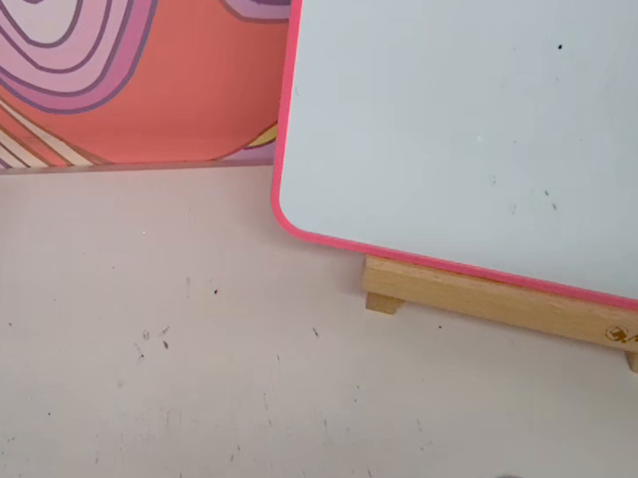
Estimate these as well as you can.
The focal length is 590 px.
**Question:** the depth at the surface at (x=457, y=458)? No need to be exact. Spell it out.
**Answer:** three hundred fifty-three millimetres

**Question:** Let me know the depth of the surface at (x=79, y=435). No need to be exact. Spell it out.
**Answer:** three hundred twelve millimetres

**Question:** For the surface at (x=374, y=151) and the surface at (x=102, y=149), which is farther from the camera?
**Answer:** the surface at (x=102, y=149)

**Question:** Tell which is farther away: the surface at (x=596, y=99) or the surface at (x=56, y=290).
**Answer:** the surface at (x=56, y=290)

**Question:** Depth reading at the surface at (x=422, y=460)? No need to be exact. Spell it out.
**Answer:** three hundred forty-eight millimetres

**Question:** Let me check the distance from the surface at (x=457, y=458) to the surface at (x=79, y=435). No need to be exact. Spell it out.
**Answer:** two hundred six millimetres

